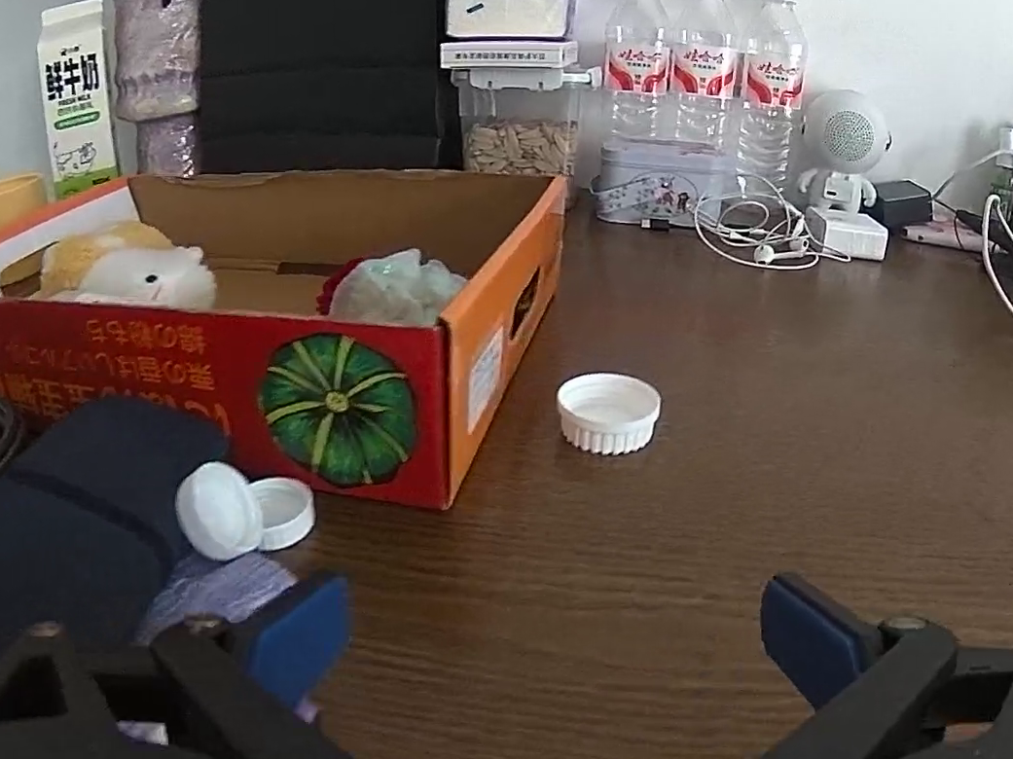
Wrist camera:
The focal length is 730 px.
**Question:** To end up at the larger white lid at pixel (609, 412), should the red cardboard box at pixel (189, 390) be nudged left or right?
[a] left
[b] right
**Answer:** [b]

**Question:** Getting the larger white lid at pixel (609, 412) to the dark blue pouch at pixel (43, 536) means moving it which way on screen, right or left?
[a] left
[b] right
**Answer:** [a]

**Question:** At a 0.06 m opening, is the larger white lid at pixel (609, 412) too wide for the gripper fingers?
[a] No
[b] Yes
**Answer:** [a]

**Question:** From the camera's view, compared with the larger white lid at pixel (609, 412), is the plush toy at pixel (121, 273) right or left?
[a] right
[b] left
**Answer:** [b]

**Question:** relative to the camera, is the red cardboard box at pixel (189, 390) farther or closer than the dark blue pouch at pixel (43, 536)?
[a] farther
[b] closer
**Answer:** [a]

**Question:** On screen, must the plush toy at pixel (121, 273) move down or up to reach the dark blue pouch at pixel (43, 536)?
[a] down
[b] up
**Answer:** [a]

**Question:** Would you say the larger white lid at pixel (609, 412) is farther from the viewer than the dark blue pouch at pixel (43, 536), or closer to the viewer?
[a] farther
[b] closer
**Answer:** [a]

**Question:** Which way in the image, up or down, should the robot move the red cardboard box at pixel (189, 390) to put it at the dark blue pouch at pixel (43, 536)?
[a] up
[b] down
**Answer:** [b]

